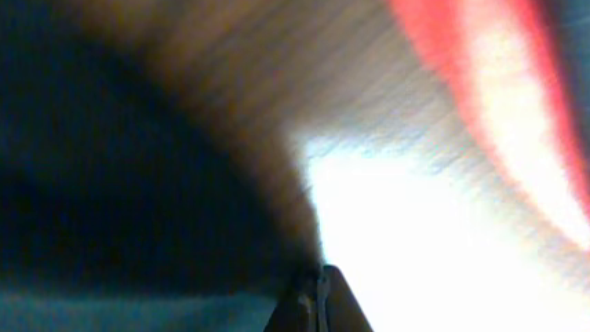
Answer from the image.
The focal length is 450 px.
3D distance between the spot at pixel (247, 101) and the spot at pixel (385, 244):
46 mm.
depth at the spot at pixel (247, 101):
88 mm.
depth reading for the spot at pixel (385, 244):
104 mm.
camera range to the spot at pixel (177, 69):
84 mm.
